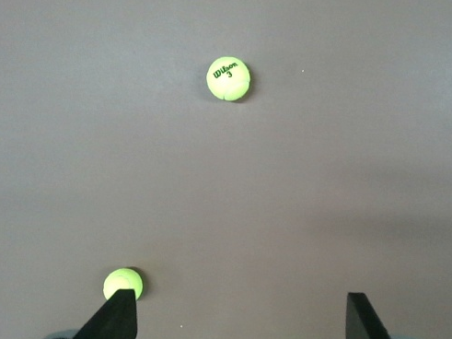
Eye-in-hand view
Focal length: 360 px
Compute the x-y correction (gripper frame, no approach) needed to point the gripper at the tennis ball seen at 227,76. Roughly is fine.

Left by 5 cm and up by 18 cm

What is the projected distance from the fingertips to the tennis ball seen at 227,76 along the approach direction? Roughly is fine.

About 40 cm

